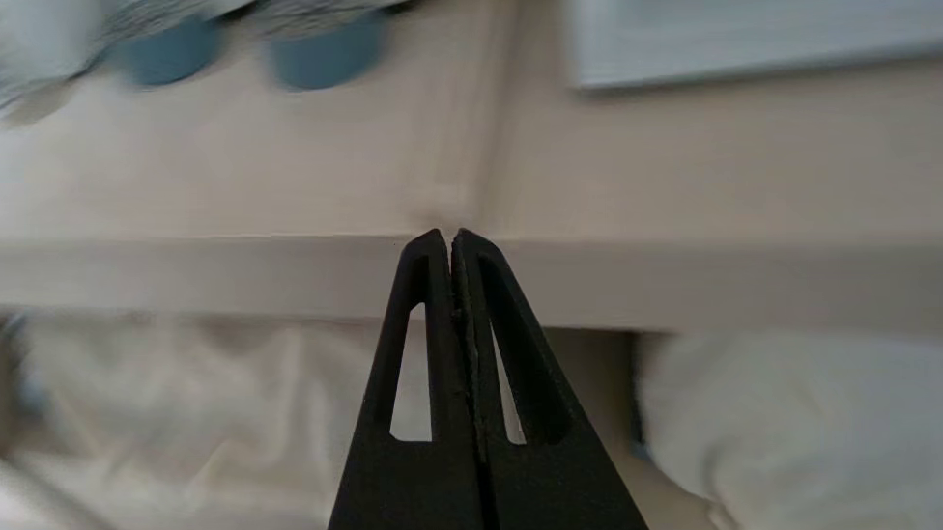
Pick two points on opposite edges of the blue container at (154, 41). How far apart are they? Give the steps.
Actual span ≈ 10.8 cm
Opposite edges: (112, 57), (214, 19)
Apparent span = √((214 - 112)² + (57 - 19)²) = 109 px
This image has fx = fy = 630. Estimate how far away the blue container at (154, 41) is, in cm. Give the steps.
Distance = focal length × actual span / apparent span = 630 × 10.8 / 109 = 62.4 cm
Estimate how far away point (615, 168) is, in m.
0.41
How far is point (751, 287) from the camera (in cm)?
38.6
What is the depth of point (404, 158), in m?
0.46
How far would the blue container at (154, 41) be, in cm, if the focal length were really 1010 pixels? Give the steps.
Distance = focal length × actual span / apparent span = 1010 × 10.8 / 109 = 100.1 cm
